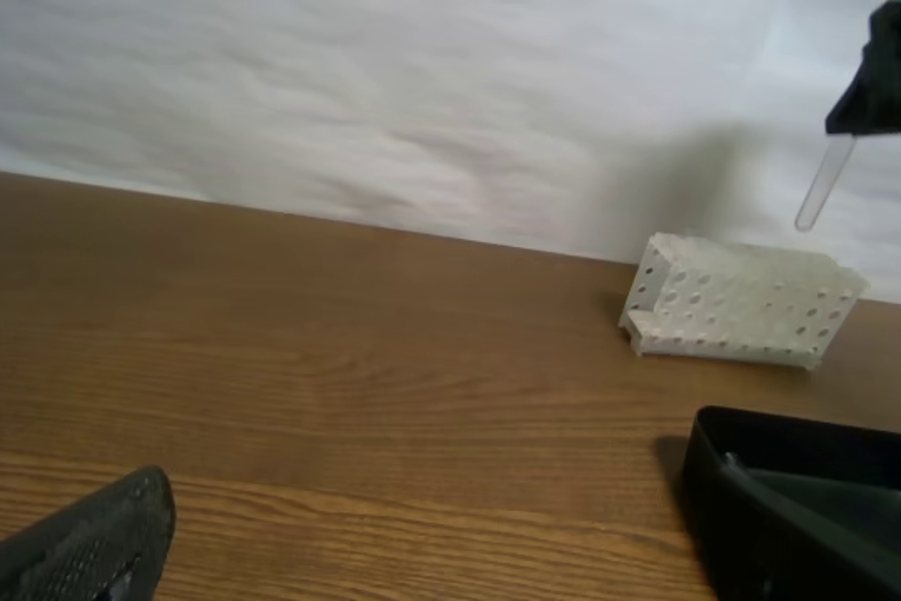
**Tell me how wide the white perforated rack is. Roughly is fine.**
about 10 cm

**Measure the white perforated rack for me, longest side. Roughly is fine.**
about 18 cm

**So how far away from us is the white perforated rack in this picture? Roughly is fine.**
about 46 cm

